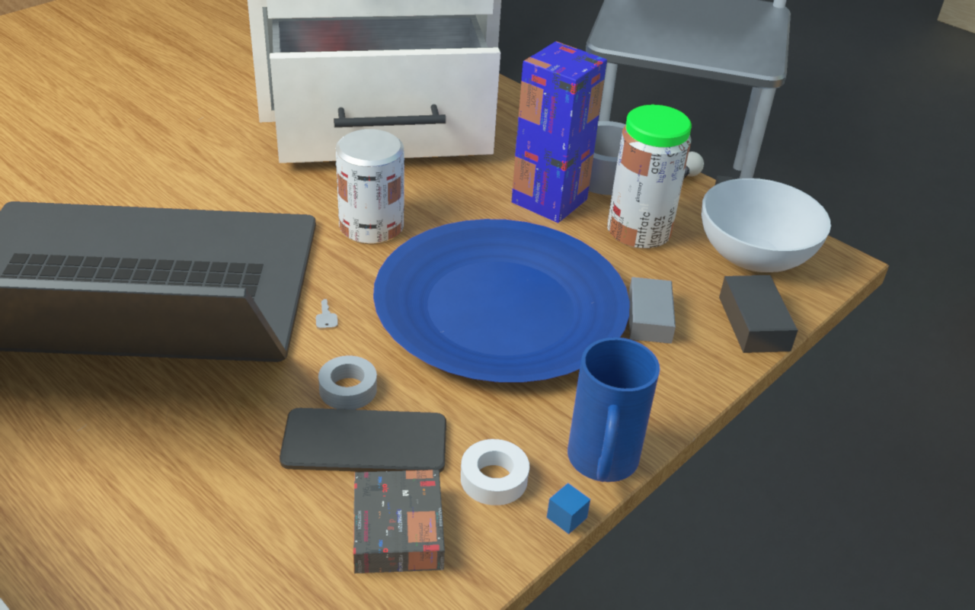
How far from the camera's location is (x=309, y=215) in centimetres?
116.7

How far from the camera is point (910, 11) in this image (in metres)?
3.660

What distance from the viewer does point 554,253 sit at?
113.6cm

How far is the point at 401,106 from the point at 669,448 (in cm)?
53.6

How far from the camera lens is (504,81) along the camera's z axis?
4.821 ft

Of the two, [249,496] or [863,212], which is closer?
[249,496]

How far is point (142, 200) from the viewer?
3.907 ft

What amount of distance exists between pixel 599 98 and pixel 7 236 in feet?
2.194

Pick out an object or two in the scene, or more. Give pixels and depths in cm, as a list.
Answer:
- can [370,185]: 109.6 cm
- block [758,314]: 104.2 cm

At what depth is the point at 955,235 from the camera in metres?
2.572

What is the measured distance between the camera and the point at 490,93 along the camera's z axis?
4.018 ft

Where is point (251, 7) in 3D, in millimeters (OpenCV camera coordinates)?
(-288, -363, 1243)

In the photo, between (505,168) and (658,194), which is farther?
(505,168)

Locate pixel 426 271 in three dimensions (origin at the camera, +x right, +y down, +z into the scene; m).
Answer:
(-0.066, -0.037, 1.105)

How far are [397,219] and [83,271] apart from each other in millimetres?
338

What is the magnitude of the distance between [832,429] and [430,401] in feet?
4.249

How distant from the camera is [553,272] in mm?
1120

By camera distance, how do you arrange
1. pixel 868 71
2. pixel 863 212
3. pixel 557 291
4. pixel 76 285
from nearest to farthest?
pixel 76 285, pixel 557 291, pixel 863 212, pixel 868 71
